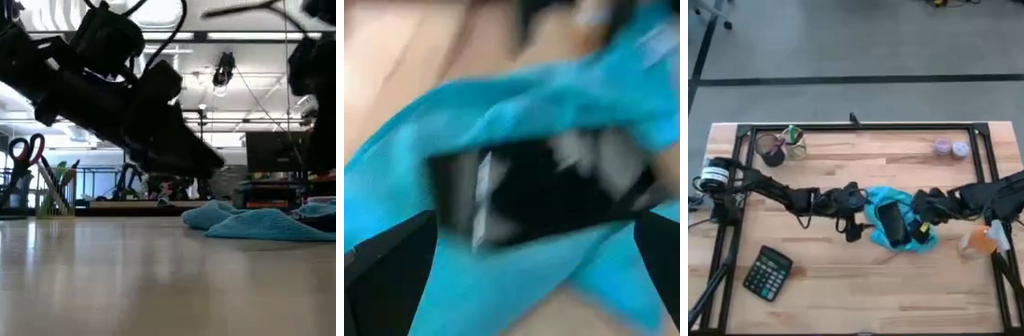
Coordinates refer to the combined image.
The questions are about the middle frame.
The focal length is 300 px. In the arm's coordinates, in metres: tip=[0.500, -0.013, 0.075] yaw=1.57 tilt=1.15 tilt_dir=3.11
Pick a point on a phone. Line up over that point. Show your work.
Phone: at (545, 191)
Where the gripper would land: (521, 296)
Gap right in the picture: about 0.016 m
Gap up in the picture: about 0.064 m
Picture right, in the arm's axes = (cos(yaw), sin(yaw)) = (cos(1.57), sin(1.57)) = (0.001, 1.000)
Picture up, in the arm's axes = (-sin(yaw), cos(yaw)) = (-1.000, 0.001)
Move = gap right * picture right + gap up * picture up = 0.016 * (0.001, 1.000) + 0.064 * (-1.000, 0.001) = (-0.064, 0.016) m
Target = tip + move = (0.500, -0.013) + (-0.064, 0.016) = (0.436, 0.003) m
Distance to move = sqrt((-0.064)^2 + 0.016^2) = 0.066 m
Lined up to begin with (within 0.02 m)? 0.066 >= 0.02, so no
